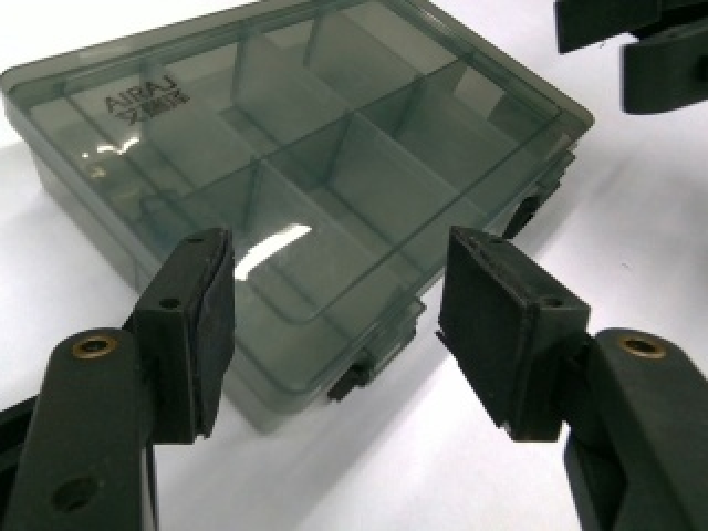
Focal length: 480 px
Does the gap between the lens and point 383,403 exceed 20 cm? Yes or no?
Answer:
no
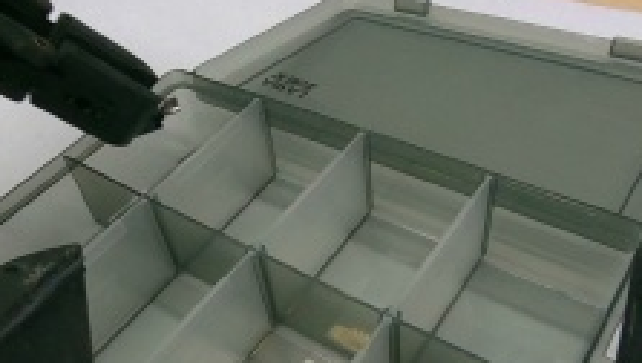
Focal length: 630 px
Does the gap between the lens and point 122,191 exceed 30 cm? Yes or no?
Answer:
no
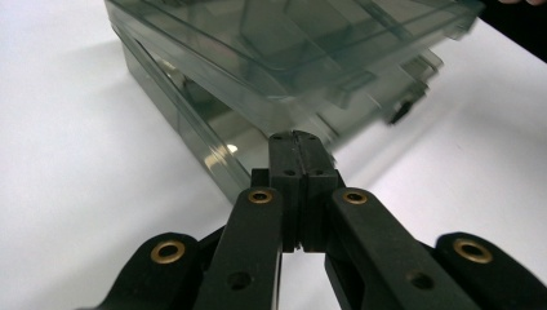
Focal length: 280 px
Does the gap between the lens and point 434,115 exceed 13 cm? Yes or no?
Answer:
yes
